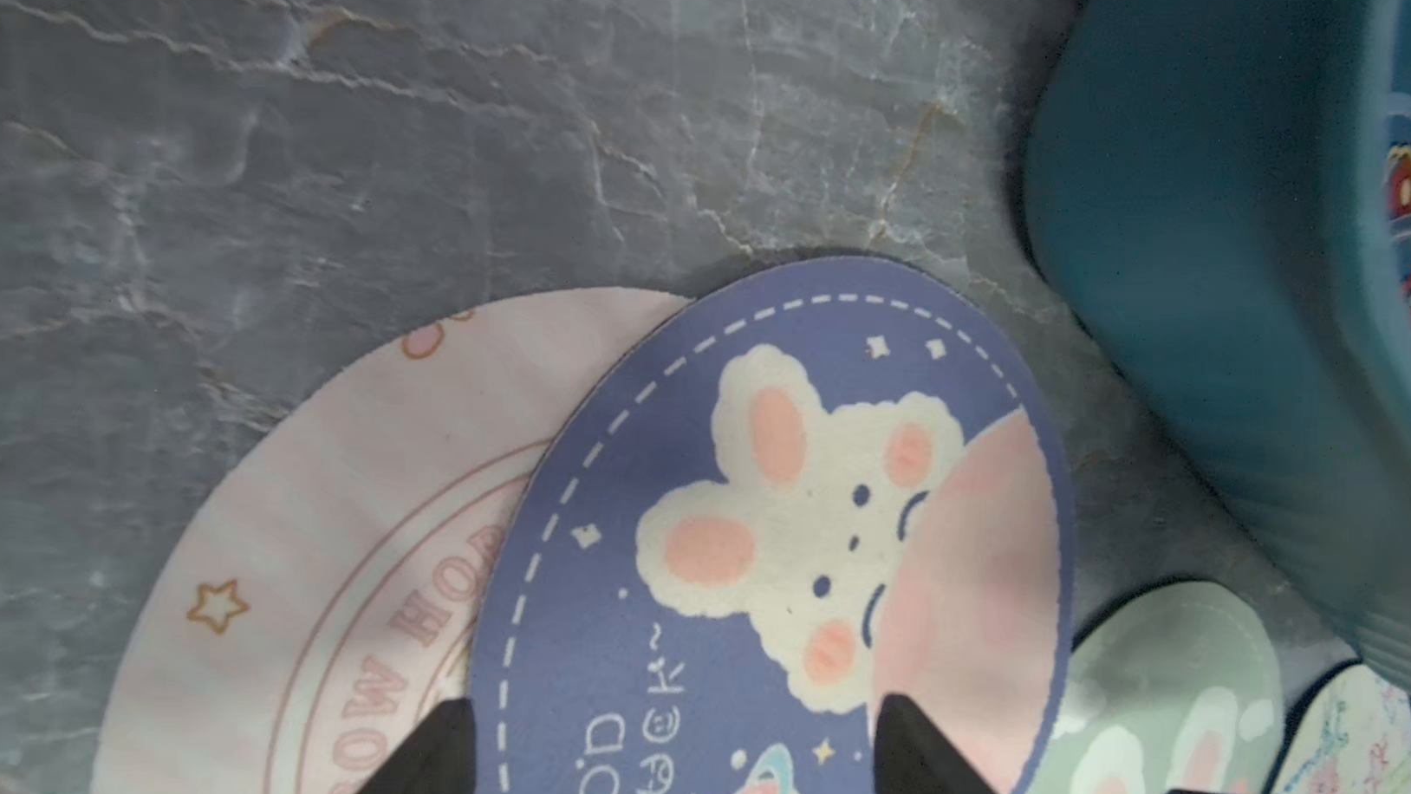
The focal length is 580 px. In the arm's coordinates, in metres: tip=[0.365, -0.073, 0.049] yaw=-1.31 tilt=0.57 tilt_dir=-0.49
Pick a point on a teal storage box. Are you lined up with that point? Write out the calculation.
Teal storage box: at (1251, 162)
Where the gripper would land: (596, 643)
Gap right in the image: about 0.107 m
Gap up in the image: about 0.090 m
Image right, in the arm's axes = (cos(yaw), sin(yaw)) = (cos(-1.31), sin(-1.31)) = (0.258, -0.966)
Image up, in the arm's axes = (-sin(yaw), cos(yaw)) = (0.966, 0.258)
Move = gap right * image right + gap up * image up = 0.107 * (0.258, -0.966) + 0.090 * (0.966, 0.258) = (0.115, -0.080) m
Goal = tip + move = (0.365, -0.073) + (0.115, -0.080) = (0.480, -0.153) m
Length of the move = sqrt(0.115^2 + (-0.080)^2) = 0.140 m
Lined up (within 0.02 m)? 0.140 >= 0.02, so no
